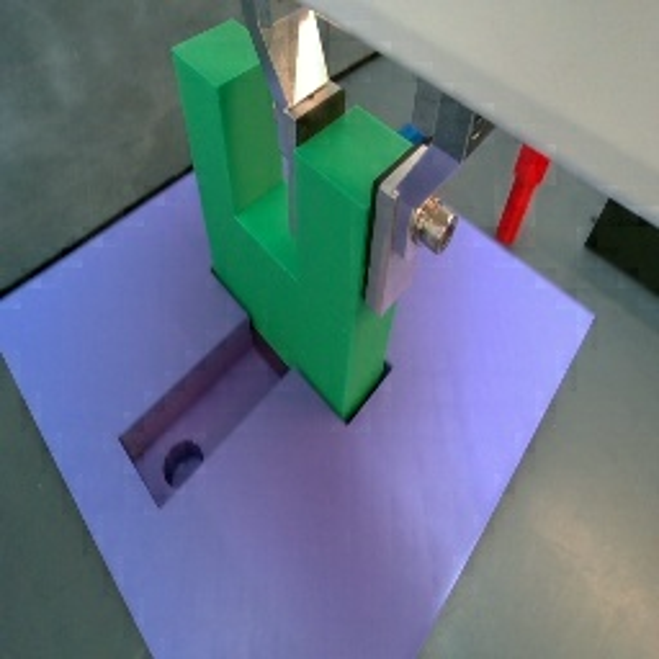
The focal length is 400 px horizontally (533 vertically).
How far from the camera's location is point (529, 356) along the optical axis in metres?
0.202

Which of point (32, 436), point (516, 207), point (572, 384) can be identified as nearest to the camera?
point (32, 436)

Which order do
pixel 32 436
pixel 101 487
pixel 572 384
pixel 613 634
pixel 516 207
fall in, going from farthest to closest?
pixel 516 207 > pixel 572 384 > pixel 32 436 > pixel 613 634 > pixel 101 487

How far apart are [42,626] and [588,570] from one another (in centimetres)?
27.0

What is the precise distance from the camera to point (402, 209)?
11.1 cm

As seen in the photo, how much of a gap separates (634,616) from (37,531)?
0.994 feet

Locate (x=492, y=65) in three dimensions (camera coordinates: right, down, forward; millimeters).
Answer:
(27, -32, 63)

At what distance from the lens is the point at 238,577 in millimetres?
151

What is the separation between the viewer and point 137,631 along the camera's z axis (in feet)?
0.617

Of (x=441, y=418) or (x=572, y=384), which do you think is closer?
(x=441, y=418)

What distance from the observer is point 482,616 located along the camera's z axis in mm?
194

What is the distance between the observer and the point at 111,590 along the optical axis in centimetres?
19.6

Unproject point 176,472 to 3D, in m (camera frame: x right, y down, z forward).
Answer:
(-0.072, 0.052, 0.199)

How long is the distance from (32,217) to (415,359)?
27.7cm

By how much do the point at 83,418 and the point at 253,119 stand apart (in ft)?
0.408

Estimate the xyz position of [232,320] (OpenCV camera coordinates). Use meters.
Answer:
(-0.046, -0.005, 0.209)

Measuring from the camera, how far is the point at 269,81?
12.4 cm

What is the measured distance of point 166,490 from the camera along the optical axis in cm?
18.6

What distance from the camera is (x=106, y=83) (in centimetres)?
30.9

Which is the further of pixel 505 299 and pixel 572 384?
pixel 572 384

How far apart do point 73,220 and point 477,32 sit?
0.319 metres

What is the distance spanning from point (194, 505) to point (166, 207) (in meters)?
0.147
